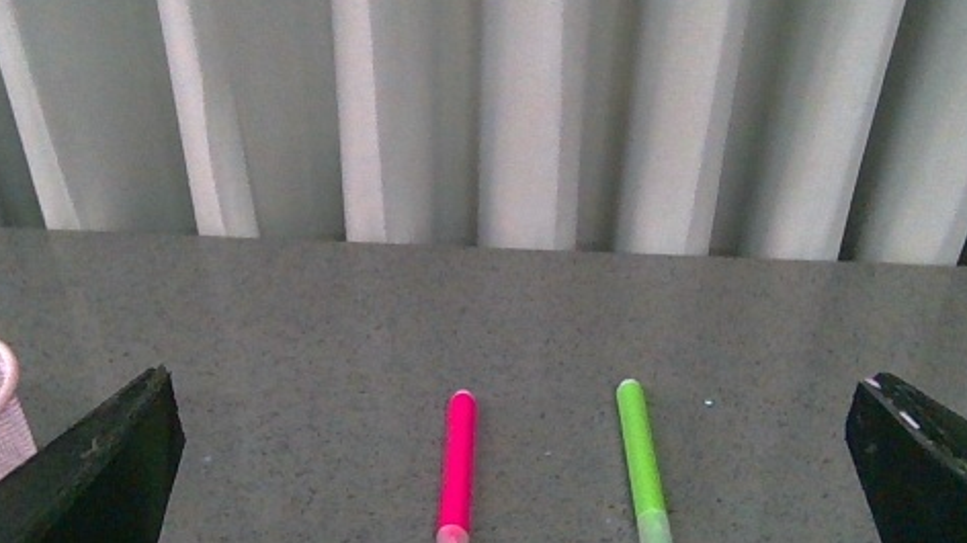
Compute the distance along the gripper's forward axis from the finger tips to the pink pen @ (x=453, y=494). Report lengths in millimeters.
212 millimeters.
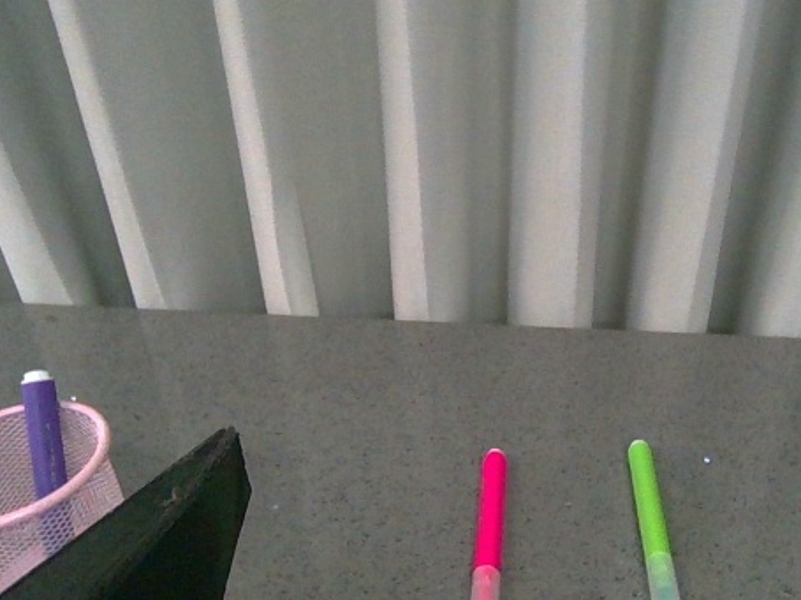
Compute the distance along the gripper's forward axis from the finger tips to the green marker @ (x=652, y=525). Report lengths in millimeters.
218 millimeters.
